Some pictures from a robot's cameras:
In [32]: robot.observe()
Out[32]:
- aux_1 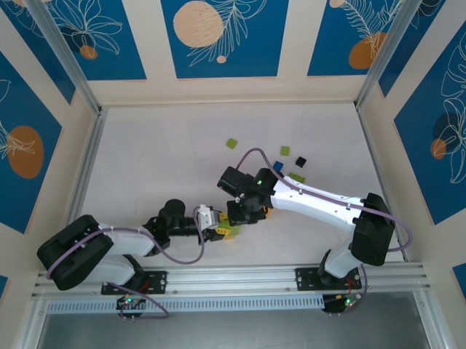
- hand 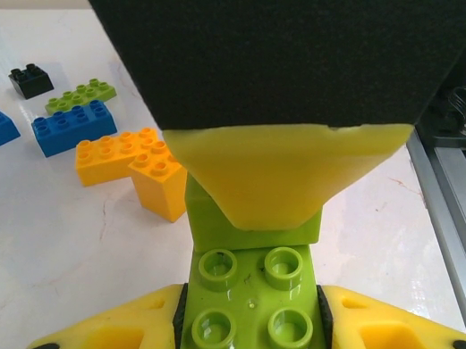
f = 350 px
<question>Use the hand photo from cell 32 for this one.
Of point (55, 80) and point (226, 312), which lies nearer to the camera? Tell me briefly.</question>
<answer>Point (226, 312), it seems.</answer>
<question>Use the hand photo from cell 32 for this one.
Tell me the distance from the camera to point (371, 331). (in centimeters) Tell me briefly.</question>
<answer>6.8 centimetres from the camera.</answer>
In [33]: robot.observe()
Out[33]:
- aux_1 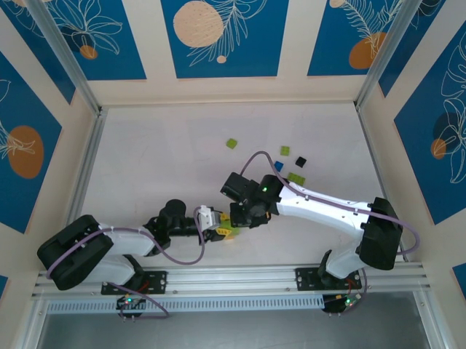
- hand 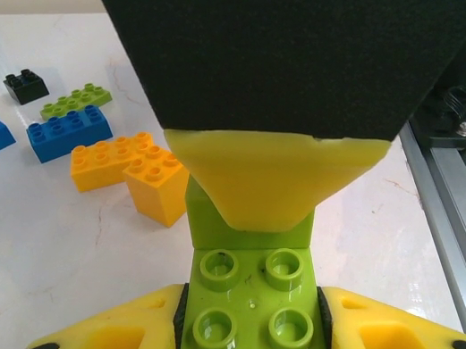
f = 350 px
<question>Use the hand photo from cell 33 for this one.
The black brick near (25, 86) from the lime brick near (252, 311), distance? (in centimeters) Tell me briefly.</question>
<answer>approx 39.7 centimetres</answer>
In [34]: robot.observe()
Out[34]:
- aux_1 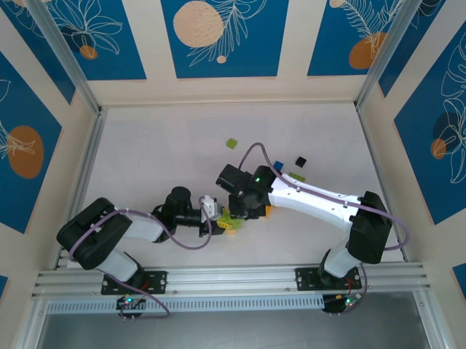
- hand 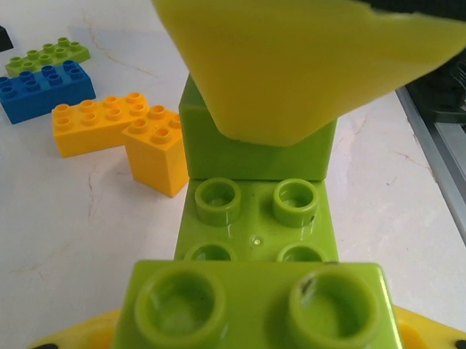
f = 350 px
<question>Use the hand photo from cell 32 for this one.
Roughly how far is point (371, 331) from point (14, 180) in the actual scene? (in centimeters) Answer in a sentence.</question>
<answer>I'd say 30.2 centimetres.</answer>
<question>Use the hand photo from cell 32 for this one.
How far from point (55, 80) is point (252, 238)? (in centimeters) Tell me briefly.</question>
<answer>Close to 41.3 centimetres.</answer>
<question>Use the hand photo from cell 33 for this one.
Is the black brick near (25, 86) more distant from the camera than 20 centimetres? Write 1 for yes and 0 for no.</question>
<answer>1</answer>
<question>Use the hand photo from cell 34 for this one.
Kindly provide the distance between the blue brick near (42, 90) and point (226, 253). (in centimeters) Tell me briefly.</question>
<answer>25.7 centimetres</answer>
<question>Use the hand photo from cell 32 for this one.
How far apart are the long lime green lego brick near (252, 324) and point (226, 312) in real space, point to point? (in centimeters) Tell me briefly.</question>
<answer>Estimated: 0.7 centimetres.</answer>
